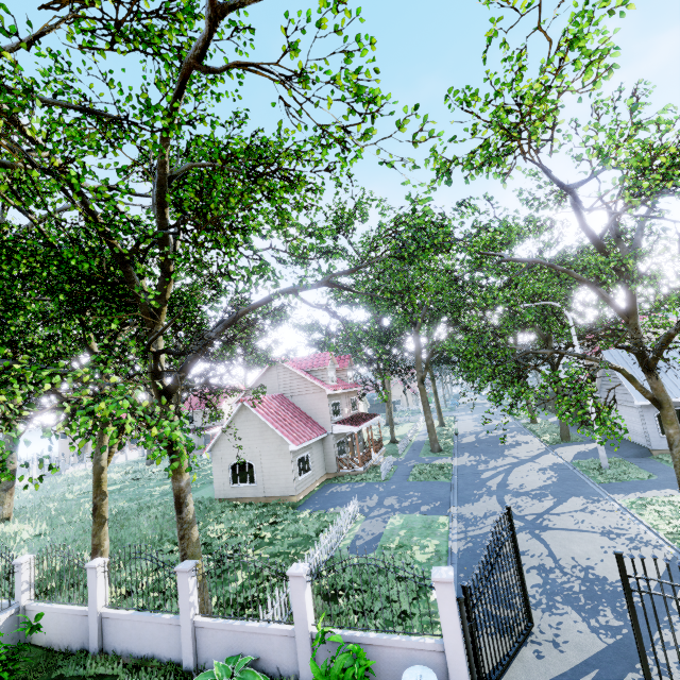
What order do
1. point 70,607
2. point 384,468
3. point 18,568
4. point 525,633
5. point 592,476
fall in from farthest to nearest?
point 384,468 → point 592,476 → point 18,568 → point 70,607 → point 525,633

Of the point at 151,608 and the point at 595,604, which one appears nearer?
the point at 595,604

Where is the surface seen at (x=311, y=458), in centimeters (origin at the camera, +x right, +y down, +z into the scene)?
(-195, 819, 2350)

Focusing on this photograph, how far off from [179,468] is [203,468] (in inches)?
1158

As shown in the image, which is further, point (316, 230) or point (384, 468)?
point (384, 468)

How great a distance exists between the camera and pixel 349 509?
1609 cm

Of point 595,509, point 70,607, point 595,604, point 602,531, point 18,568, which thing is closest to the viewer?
point 595,604

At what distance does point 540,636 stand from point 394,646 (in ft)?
13.0

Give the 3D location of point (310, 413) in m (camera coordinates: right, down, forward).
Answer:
(-2.25, 5.69, 26.22)

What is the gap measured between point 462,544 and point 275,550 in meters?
7.50

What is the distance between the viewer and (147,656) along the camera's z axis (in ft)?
29.8

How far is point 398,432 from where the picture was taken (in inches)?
1681

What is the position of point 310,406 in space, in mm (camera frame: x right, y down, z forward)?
(-2259, 5133, 26281)

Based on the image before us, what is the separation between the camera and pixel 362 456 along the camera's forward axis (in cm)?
2564

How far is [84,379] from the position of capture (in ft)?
21.7

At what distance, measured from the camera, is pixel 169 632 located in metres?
8.95

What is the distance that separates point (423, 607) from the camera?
392 inches

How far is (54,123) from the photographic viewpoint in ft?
24.1

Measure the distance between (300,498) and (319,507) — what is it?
2.43 m

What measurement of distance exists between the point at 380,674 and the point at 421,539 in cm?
739

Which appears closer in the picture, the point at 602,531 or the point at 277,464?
the point at 602,531

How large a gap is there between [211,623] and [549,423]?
36662mm

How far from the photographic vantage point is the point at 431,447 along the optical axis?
2984 cm
